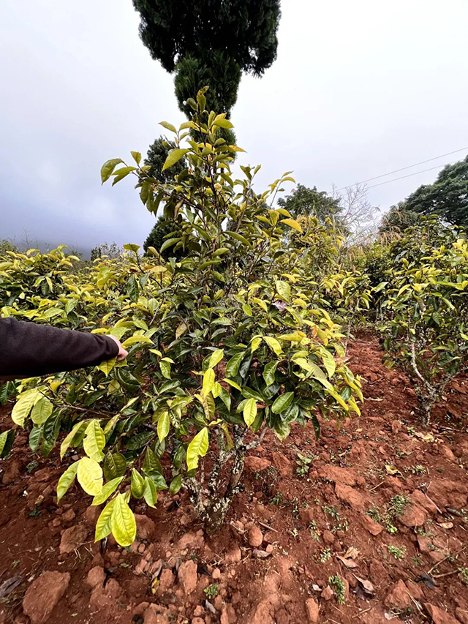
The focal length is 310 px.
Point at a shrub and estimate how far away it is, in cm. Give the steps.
Position in the image: (192, 344)
Edge pixels: (119, 541), (258, 168)
Span in pixels = √((258 - 119)² + (541 - 168)²) = 398 px
Real span ≈ 130.7 cm
Depth = focal length · real span / span in pixels = 310 · 130.7 / 398 = 101.8 cm
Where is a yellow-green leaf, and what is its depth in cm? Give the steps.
Position in the image: (123, 522)
Edge pixels: (119, 494), (126, 546)
Span in pixels = √((126 - 119)² + (546 - 494)²) = 52 px
Real span ≈ 10.9 cm
Depth = focal length · real span / span in pixels = 310 · 10.9 / 52 = 65.0 cm
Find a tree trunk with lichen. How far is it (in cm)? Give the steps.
Position in the image: (216, 484)
Edge pixels: (205, 528), (244, 429)
Span in pixels = √((244 - 205)² + (528 - 429)²) = 106 px
Real span ≈ 42.2 cm
Depth = focal length · real span / span in pixels = 310 · 42.2 / 106 = 123.4 cm
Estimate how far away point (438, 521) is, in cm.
124.1
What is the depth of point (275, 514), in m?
1.274
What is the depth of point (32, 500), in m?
1.296
